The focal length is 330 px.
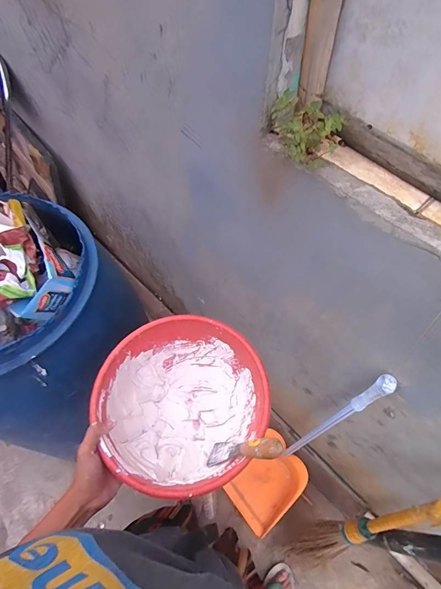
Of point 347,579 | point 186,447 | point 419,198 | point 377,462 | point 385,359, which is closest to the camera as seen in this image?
point 419,198

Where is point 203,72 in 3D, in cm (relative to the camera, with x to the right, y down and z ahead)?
(-2.7, -38.5, 58.7)

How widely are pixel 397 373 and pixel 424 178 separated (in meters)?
0.35

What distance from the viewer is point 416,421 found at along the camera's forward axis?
0.62m

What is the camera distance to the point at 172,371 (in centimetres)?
59.9

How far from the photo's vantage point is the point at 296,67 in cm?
47.4

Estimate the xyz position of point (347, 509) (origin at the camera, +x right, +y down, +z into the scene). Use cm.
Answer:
(43.9, 73.9, 109.4)

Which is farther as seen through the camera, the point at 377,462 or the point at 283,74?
the point at 377,462

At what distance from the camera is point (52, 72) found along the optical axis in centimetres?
95.6

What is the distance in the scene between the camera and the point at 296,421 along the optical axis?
1158mm

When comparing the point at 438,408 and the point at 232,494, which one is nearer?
the point at 438,408

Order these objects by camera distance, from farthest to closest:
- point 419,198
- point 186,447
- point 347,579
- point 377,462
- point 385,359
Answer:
point 347,579
point 377,462
point 385,359
point 186,447
point 419,198

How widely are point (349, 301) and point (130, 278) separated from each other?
112.6cm

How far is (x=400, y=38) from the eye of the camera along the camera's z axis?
0.37m

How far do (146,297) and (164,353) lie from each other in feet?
3.07

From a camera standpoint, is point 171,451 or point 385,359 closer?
point 171,451

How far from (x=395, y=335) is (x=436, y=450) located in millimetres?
288

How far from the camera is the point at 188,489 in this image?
1.457ft

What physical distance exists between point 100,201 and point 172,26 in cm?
91.9

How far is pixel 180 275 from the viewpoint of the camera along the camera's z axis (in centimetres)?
112.6

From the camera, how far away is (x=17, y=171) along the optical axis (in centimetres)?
159.1

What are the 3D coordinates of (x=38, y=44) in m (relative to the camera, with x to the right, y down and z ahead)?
(-0.462, -0.640, 0.907)

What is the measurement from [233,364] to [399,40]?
50.6cm
